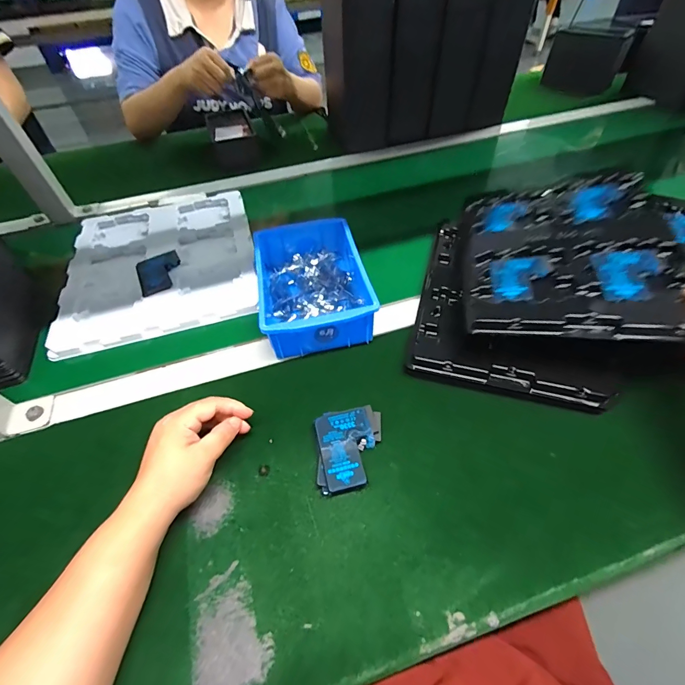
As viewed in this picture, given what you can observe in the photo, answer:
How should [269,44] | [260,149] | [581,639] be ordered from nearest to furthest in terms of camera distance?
[581,639], [260,149], [269,44]

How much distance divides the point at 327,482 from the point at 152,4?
1.117m

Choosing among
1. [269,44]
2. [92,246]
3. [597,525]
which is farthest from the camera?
[269,44]

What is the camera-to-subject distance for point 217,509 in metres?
0.331

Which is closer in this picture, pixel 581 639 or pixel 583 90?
pixel 581 639

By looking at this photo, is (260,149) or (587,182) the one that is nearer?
(587,182)

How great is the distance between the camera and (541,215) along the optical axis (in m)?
0.469

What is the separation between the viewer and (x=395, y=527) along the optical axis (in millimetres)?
314

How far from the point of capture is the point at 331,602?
28.2 cm

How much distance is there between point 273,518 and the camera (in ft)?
1.062

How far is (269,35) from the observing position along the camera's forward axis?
0.917 m

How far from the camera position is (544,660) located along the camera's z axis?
0.403 meters

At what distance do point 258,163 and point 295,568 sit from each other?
2.418 ft

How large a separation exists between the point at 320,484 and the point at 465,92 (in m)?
0.856

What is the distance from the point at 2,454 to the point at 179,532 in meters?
0.225

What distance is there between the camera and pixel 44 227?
678 millimetres

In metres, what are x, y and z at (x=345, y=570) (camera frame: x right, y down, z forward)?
(0.003, 0.186, 0.294)

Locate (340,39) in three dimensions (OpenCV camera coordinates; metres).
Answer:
(-0.003, -0.553, 0.658)

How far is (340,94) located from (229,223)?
1.231 feet

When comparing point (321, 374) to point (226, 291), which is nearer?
point (321, 374)

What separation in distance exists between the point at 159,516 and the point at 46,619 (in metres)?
0.083

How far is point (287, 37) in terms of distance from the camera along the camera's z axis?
93.3 cm

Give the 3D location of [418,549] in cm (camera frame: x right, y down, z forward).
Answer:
(6.4, 17.4, 30.2)
